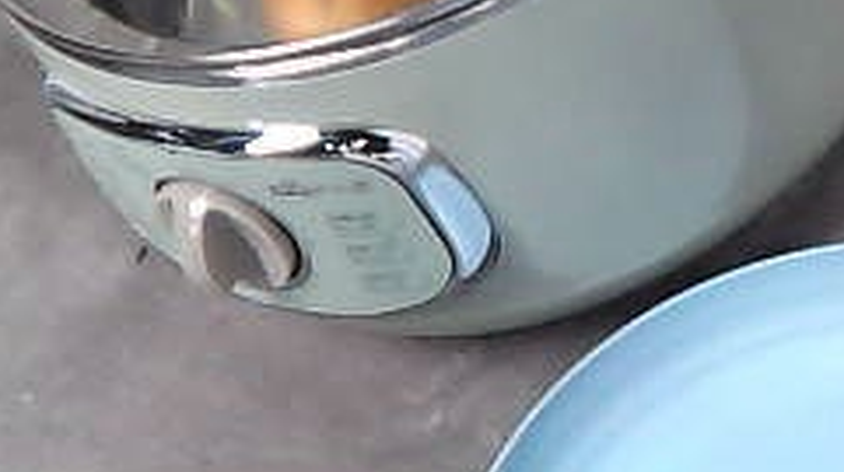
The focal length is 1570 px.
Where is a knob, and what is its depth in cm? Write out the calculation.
Location: (229, 242)
Edge pixels: (162, 217), (300, 269)
Size in pixels = √((300 − 162)² + (269 − 217)²) = 147 px
Real size ≈ 3.7 cm
Depth = focal length × real size ÷ size in pixels = 1570 × 3.7 ÷ 147 = 39.5 cm
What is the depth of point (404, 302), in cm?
39.4
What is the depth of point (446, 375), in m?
0.450
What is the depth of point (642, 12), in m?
0.334
